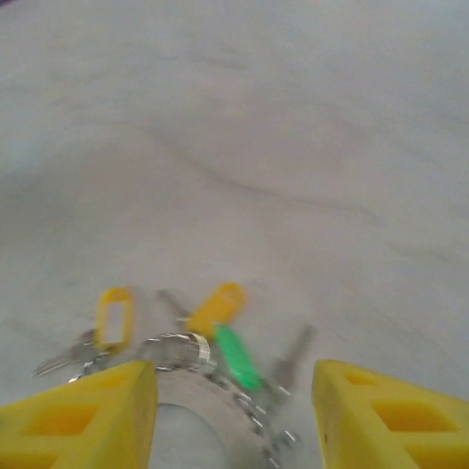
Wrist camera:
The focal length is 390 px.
**Question:** Tracing a straight line with your finger from the green tag at <235, 356> toward the silver key at <83, 352>, do you move left or right?
**Answer:** left

**Question:** Suppose the image were accidentally flipped horizontally. Would the green tag at <235, 356> then show up to the right or left of the silver key at <83, 352>?
**Answer:** left

